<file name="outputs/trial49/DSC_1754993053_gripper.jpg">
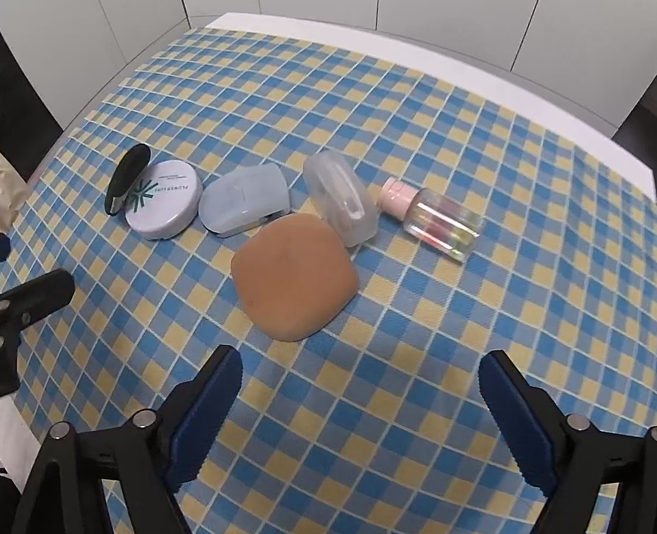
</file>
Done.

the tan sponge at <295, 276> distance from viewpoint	16.5 cm
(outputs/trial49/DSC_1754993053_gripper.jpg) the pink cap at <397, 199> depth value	18.0 cm
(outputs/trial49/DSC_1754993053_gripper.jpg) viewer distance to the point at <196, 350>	16.1 cm
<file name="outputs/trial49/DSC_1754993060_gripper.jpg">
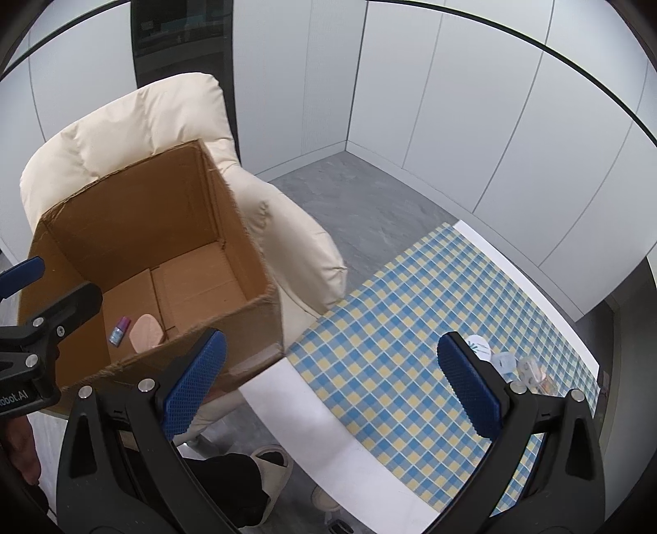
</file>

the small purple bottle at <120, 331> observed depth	30.8 cm
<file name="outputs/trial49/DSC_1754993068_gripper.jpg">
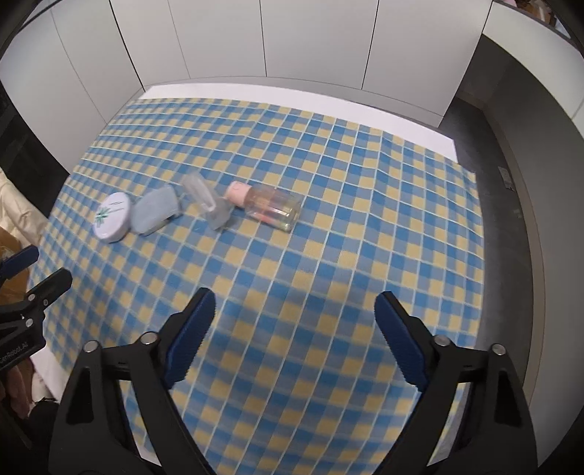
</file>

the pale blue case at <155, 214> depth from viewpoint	18.7 cm
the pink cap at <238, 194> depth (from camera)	18.4 cm
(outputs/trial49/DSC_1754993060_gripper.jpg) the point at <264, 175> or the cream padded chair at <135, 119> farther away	the point at <264, 175>
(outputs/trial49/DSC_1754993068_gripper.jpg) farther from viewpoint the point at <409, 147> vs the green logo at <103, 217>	the point at <409, 147>
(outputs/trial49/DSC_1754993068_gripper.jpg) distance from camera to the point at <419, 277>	17.2 cm
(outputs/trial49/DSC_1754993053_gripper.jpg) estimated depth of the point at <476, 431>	13.9 cm
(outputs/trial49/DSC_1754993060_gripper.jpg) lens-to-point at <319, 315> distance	40.1 cm
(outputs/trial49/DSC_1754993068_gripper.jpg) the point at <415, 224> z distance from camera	19.1 cm
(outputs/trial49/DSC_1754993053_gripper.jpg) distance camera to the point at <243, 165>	21.1 cm
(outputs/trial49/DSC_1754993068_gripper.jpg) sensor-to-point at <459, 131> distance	95.1 cm
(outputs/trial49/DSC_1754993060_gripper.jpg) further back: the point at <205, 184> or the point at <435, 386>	the point at <205, 184>
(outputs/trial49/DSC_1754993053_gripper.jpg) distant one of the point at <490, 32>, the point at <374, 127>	the point at <490, 32>
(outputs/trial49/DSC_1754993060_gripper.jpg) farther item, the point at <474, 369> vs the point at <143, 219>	the point at <143, 219>
